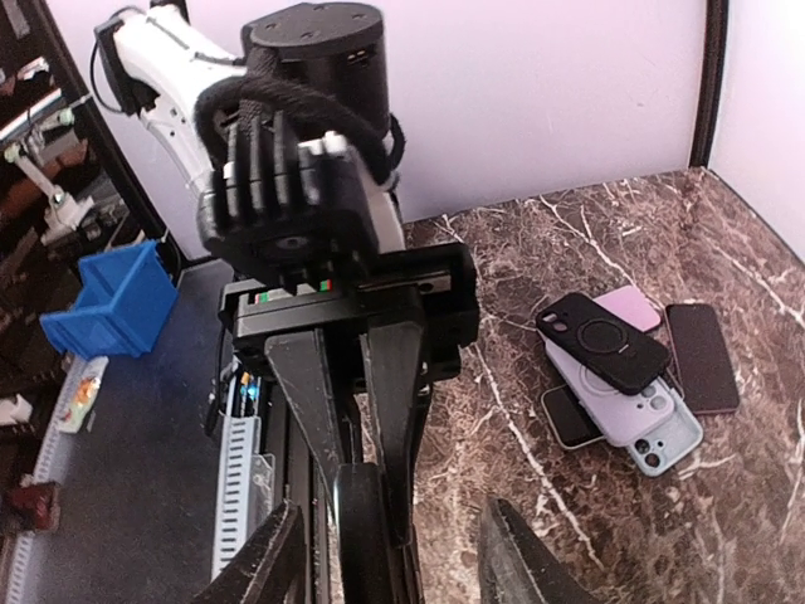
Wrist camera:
Q: How far must I push the gripper forward so the fingertips line up with the dark phone located at (706, 371)? (in inches) Format: JSON
A: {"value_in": 10}
Q: Is the grey-blue phone located at (655, 452) less than 30 in away from the gripper tips or not? Format: JSON
A: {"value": true}
Q: Which direction, left or right, aligns the end effector with the dark phone located at (706, 371)? Format: JSON
A: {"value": "right"}
Q: Depth of the black phone case located at (621, 355) from the viewer? (in inches) Format: JSON
A: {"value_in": 15}
Q: In which lateral direction, left or right, does the black phone case located at (621, 355) sit relative to the gripper? Format: JSON
A: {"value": "right"}
